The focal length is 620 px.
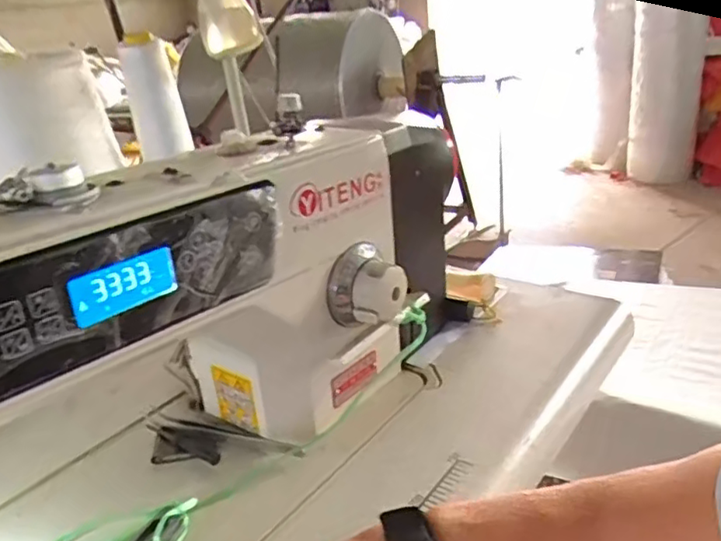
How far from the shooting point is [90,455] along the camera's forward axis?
1.503 feet

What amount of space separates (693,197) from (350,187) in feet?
5.079

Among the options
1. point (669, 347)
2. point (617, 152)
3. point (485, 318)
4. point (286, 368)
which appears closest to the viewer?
point (286, 368)

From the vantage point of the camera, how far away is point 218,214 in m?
0.355

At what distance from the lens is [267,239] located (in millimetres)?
382

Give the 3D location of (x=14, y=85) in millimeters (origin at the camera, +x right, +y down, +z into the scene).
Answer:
(-327, -174, 583)

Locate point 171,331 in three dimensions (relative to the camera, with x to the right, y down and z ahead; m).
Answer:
(-0.107, 0.034, 0.349)

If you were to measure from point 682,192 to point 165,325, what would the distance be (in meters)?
1.617

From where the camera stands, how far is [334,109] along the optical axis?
2.048 m

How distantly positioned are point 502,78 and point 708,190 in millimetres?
829

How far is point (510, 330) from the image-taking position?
58.1 centimetres

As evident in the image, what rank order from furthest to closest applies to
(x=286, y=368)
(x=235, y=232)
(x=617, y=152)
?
(x=617, y=152) → (x=286, y=368) → (x=235, y=232)

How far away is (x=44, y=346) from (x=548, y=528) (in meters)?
0.254

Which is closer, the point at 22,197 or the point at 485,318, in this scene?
the point at 22,197

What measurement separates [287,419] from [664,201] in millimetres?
1490

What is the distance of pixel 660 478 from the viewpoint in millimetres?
289

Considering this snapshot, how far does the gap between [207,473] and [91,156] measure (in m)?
0.379

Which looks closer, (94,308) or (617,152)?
(94,308)

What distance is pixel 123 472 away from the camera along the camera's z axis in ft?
1.473

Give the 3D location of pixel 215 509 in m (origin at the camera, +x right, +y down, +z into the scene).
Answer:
(-0.096, 0.157, 0.407)

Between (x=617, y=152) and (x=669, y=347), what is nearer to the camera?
(x=669, y=347)

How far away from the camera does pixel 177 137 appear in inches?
27.67

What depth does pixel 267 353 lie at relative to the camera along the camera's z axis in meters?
0.422
